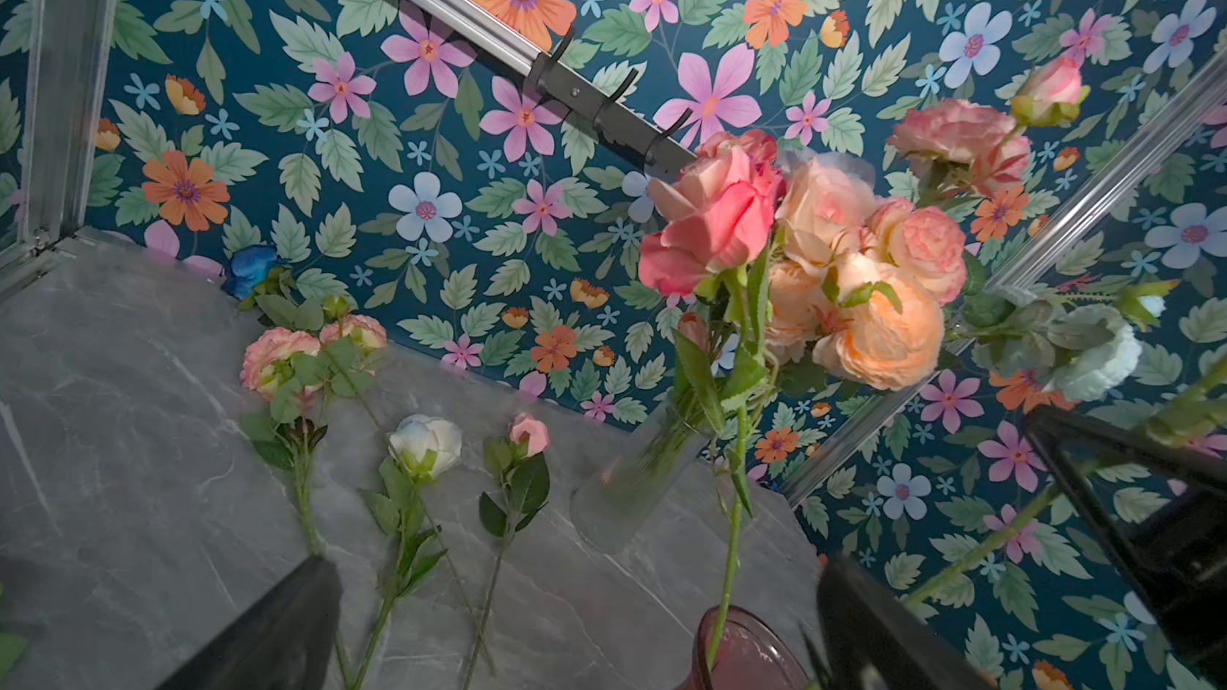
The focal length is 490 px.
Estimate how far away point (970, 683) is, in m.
0.06
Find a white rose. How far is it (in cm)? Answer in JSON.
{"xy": [426, 442], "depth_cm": 51.2}
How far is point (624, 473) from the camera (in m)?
0.58
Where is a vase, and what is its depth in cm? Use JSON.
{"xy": [617, 498], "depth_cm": 58.3}
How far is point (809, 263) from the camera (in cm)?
32.1
